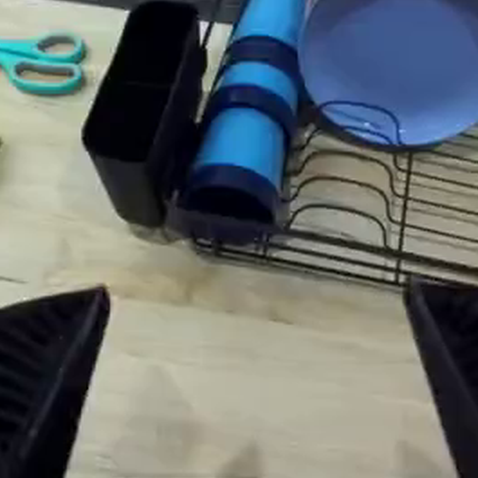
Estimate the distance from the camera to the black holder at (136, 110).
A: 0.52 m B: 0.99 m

A

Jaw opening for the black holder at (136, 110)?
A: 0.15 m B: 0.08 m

B

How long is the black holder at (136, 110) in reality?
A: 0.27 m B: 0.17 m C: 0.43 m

B

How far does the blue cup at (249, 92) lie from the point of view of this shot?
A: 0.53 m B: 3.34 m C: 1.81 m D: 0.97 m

A

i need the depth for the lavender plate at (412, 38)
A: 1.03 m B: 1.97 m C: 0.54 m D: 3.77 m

C

